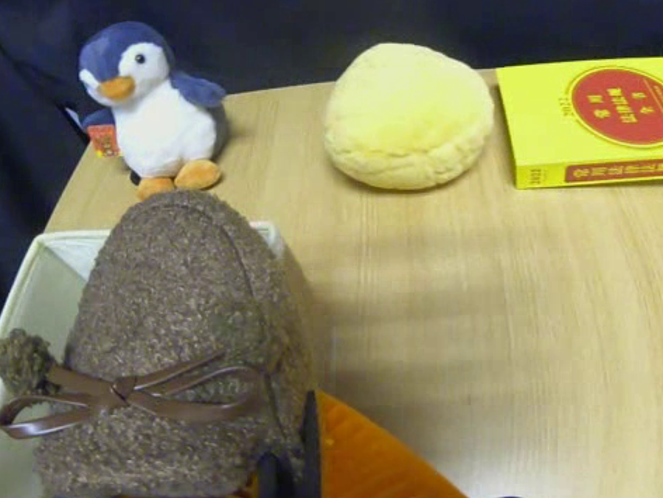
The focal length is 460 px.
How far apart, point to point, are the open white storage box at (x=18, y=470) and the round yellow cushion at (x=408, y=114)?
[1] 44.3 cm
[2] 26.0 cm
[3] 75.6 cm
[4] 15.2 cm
[1] 44.3 cm

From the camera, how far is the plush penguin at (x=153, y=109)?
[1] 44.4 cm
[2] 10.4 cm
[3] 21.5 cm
[1] 44.4 cm

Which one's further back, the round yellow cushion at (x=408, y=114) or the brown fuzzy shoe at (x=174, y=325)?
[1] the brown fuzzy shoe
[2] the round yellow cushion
[2] the round yellow cushion

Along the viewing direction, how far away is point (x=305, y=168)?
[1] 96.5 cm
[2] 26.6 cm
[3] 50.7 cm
[3] 50.7 cm

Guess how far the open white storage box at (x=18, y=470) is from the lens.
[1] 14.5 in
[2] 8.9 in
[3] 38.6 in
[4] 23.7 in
[2] 8.9 in

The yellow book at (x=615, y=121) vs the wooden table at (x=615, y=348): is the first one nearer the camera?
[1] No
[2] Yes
[1] No

